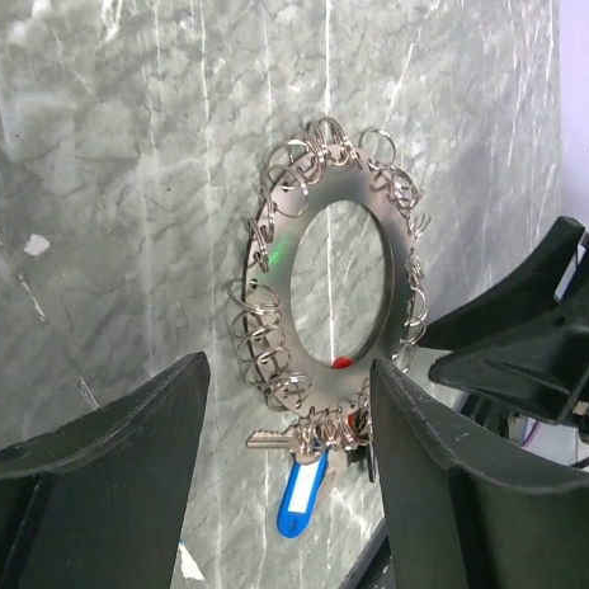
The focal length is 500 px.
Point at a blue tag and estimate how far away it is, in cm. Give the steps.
Pixel: (301, 490)
Opposite edges: (286, 538), (311, 463)
Apparent size = √((311 - 286)² + (538 - 463)²) = 79 px
True size ≈ 3.8 cm
Distance from the camera = focal length · true size / apparent size = 500 · 3.8 / 79 = 24.1 cm
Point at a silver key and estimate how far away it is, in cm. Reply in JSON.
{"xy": [268, 441], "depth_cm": 23.0}
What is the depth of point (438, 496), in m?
0.073
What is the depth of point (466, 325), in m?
0.328
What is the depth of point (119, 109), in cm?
15.6
